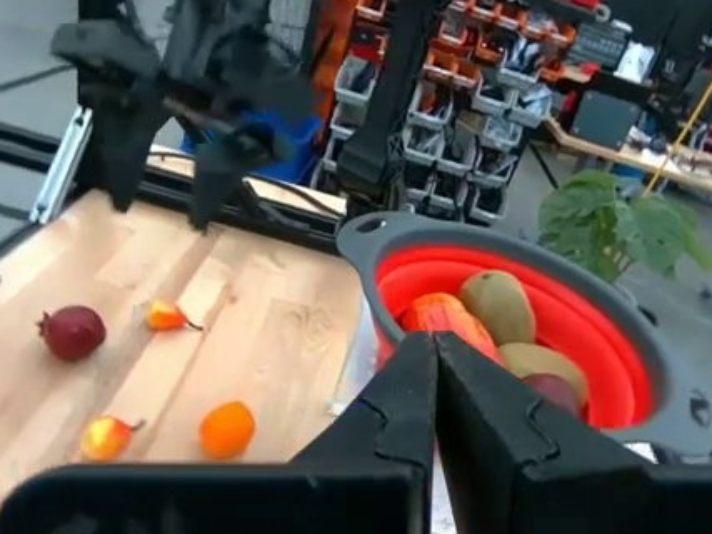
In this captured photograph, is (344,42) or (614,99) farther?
(344,42)

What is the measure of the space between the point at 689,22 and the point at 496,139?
3445mm

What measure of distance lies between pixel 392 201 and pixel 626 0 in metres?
4.839

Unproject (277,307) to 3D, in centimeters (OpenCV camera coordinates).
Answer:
(-8.9, 4.7, 62.4)

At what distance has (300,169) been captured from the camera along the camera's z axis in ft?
8.014

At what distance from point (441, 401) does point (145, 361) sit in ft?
1.557

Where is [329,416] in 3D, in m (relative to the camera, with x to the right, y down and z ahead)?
(-0.025, 0.140, 0.508)

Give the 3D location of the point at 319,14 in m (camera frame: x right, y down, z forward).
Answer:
(-0.176, -1.220, 2.586)

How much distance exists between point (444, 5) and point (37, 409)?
55.6 cm

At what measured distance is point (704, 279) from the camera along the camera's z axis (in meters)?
3.386

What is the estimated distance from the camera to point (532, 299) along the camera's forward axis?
0.402 m

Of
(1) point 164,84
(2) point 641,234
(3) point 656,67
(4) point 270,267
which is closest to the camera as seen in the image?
(1) point 164,84

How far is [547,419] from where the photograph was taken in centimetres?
6.6

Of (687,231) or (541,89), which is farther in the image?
(541,89)

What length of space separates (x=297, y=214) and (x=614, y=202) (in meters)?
0.424

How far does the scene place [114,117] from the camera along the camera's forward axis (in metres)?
0.335

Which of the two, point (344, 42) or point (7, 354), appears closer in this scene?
point (7, 354)

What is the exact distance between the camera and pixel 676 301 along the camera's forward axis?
3.062 metres

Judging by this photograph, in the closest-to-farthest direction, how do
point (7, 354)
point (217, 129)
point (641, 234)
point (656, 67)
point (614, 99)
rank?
point (217, 129) < point (7, 354) < point (641, 234) < point (614, 99) < point (656, 67)

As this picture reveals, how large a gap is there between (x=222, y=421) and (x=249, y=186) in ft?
1.228

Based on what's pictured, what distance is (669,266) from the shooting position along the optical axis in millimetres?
571

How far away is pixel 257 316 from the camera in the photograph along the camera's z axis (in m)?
0.604

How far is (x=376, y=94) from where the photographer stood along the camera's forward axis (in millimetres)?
649
